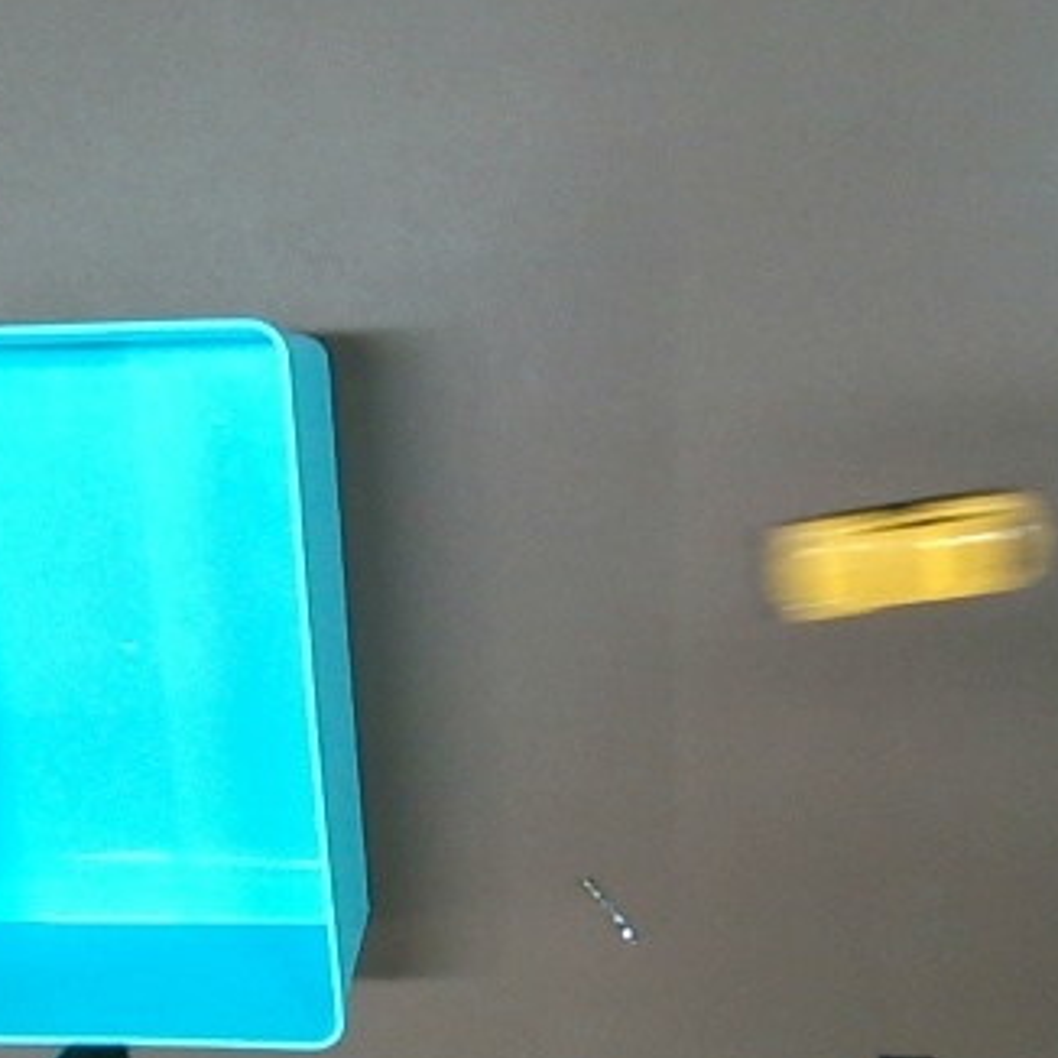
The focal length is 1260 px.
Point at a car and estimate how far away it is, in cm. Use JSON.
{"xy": [907, 556], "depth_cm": 55.1}
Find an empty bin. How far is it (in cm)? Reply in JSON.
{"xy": [332, 644], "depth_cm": 53.8}
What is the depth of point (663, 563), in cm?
55.5
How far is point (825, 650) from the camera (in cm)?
56.6
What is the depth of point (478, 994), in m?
0.620
